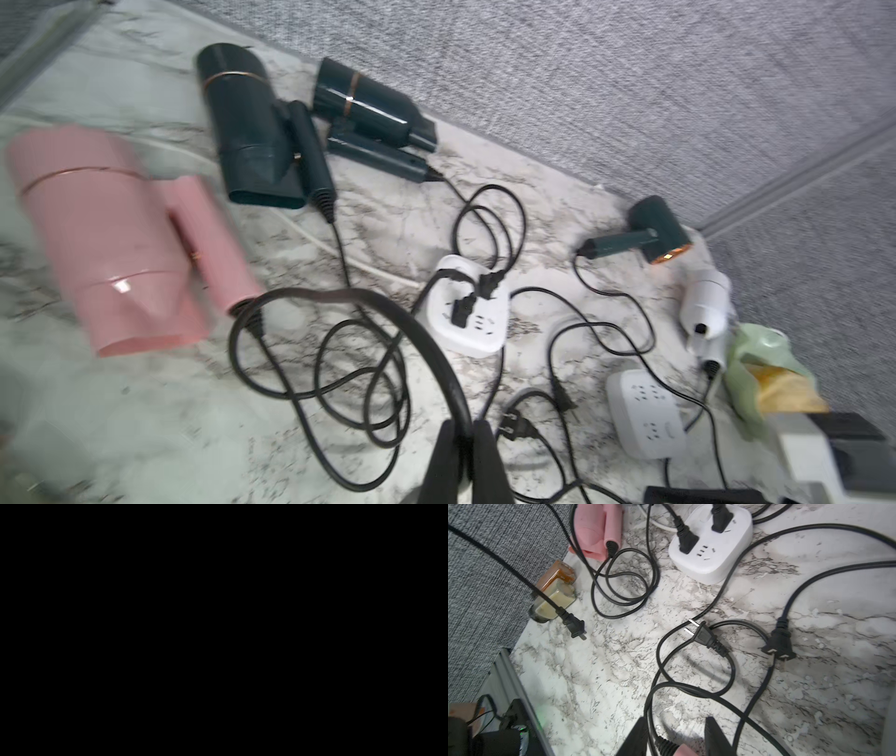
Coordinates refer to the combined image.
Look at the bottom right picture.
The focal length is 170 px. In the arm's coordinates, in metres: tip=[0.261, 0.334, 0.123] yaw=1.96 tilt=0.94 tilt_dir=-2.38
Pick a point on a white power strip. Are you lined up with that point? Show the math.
White power strip: at (725, 552)
Going straight down, the gripper lands at: (721, 718)
Gap right in the image ≈ 0.030 m
Gap up in the image ≈ 0.178 m
Image right, in the arm's axes = (cos(yaw), sin(yaw)) = (cos(1.96), sin(1.96)) = (-0.379, 0.925)
Image up, in the arm's axes = (-sin(yaw), cos(yaw)) = (-0.925, -0.379)
Move = gap right · image right + gap up · image up = 0.030 · (-0.379, 0.925) + 0.178 · (-0.925, -0.379) = (-0.176, -0.040) m
New position = tip + move = (0.261, 0.334) + (-0.176, -0.040) = (0.085, 0.294) m
Distance to move = √((-0.176)² + (-0.040)²) = 0.180 m
Lined up (within 0.02 m)? 0.180 ≥ 0.02, so no
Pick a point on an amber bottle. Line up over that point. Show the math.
Amber bottle: at (557, 588)
Going straight down, the gripper lands at: (721, 718)
Gap right in the image ≈ -0.317 m
Gap up in the image ≈ 0.226 m
Image right, in the arm's axes = (cos(yaw), sin(yaw)) = (cos(1.96), sin(1.96)) = (-0.379, 0.925)
Image up, in the arm's axes = (-sin(yaw), cos(yaw)) = (-0.925, -0.379)
Move = gap right · image right + gap up · image up = -0.317 · (-0.379, 0.925) + 0.226 · (-0.925, -0.379) = (-0.089, -0.379) m
New position = tip + move = (0.261, 0.334) + (-0.089, -0.379) = (0.172, -0.045) m
Distance to move = √((-0.089)² + (-0.379)²) = 0.389 m
Lined up to begin with (within 0.02 m)? 0.389 ≥ 0.02, so no
